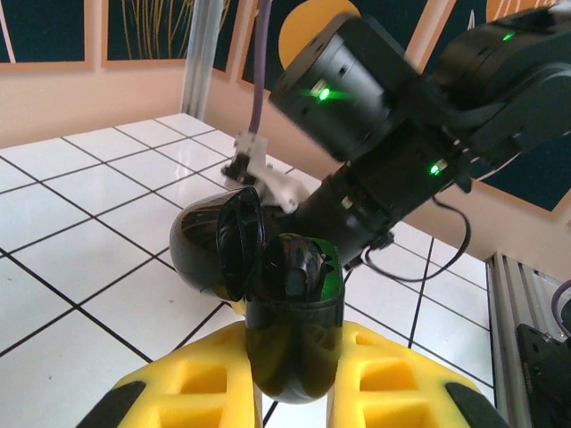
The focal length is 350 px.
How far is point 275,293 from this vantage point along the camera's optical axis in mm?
67

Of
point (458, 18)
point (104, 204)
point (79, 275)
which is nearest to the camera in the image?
point (79, 275)

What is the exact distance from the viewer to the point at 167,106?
780mm

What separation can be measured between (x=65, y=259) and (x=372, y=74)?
13.86 inches

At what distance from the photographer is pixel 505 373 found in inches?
16.32

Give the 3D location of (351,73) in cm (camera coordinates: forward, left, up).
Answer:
(18.5, -3.6, 7.5)

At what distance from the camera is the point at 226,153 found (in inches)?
27.24

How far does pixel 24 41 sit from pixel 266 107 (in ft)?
1.416

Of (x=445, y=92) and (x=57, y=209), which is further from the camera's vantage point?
(x=57, y=209)

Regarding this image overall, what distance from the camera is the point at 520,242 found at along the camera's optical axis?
654 millimetres

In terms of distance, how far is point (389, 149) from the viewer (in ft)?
0.720

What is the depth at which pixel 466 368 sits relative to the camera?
0.402m

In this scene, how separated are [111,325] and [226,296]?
0.988 feet

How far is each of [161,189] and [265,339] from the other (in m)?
0.495

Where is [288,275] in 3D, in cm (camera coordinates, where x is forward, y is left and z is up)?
(6.6, -0.1, -1.1)

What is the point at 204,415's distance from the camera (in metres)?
0.057

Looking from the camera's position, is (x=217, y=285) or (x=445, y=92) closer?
(x=217, y=285)
